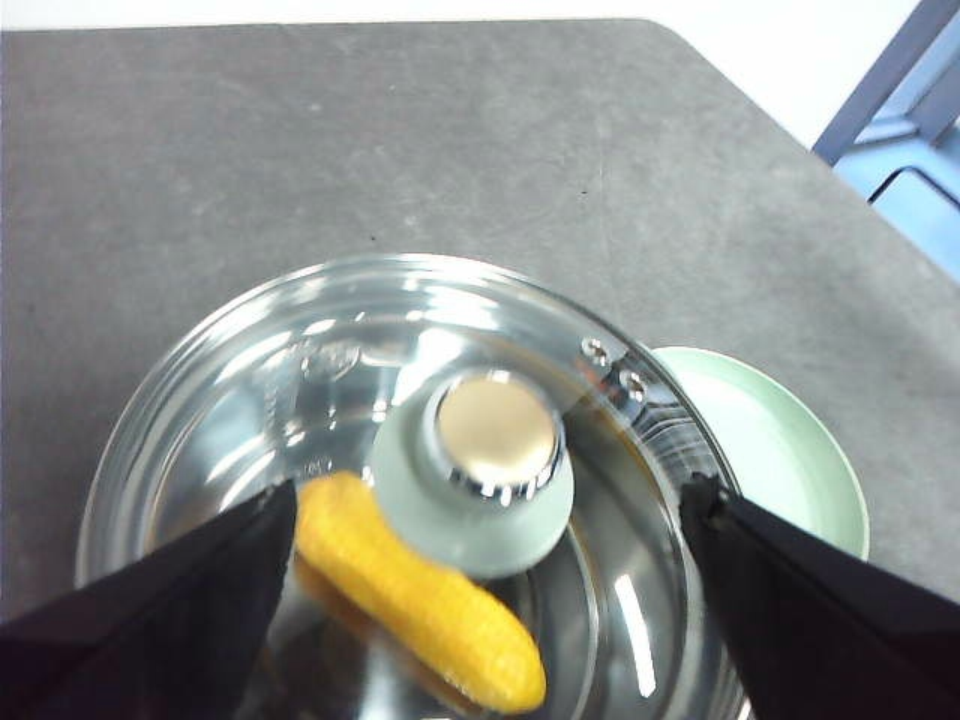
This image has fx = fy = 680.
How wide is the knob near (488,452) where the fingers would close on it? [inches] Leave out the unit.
1.8

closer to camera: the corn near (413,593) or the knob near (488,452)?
knob

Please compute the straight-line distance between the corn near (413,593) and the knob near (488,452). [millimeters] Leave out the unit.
106

